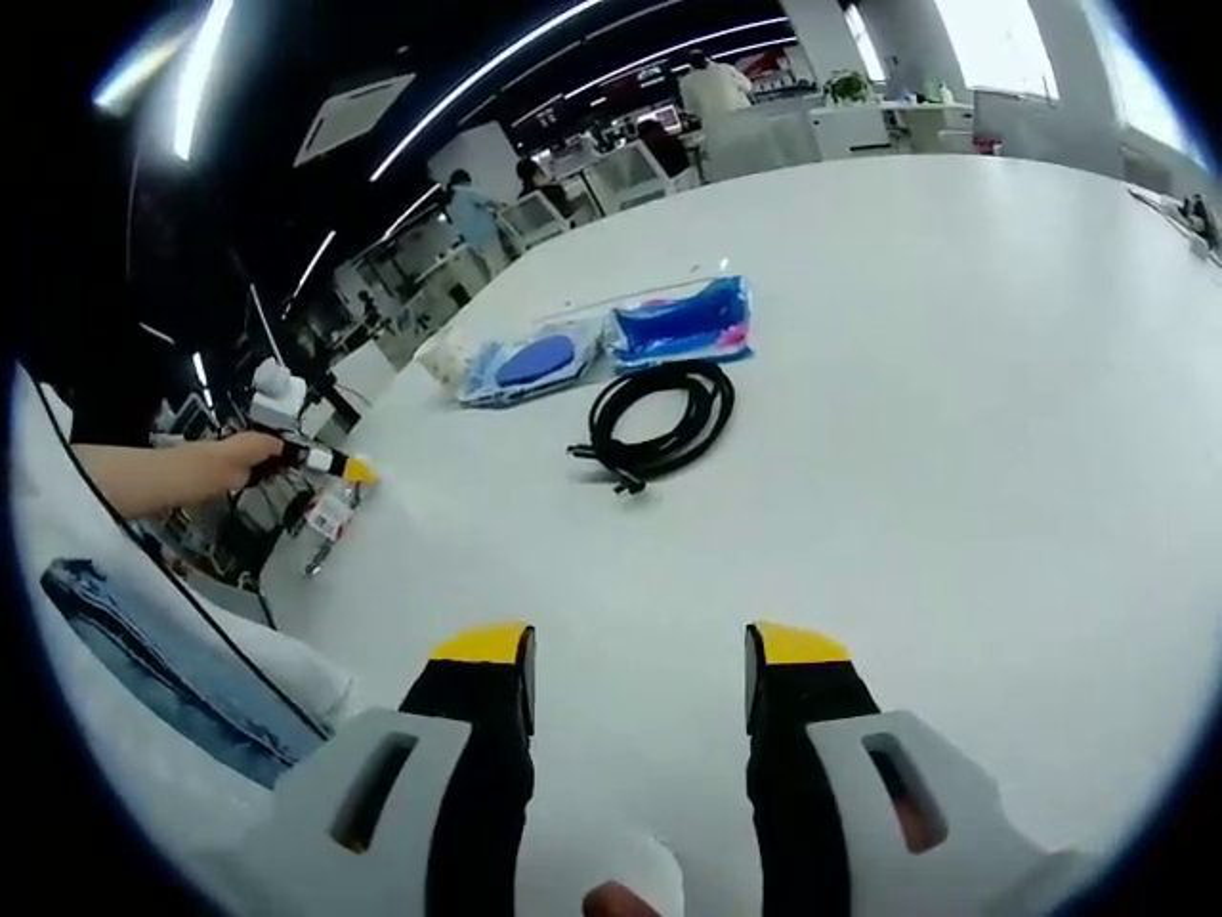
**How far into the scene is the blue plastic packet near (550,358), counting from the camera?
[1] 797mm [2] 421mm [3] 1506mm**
2

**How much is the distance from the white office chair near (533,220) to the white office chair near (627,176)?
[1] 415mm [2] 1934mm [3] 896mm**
3

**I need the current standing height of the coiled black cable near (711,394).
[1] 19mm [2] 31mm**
1

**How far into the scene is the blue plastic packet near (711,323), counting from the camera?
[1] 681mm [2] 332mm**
2

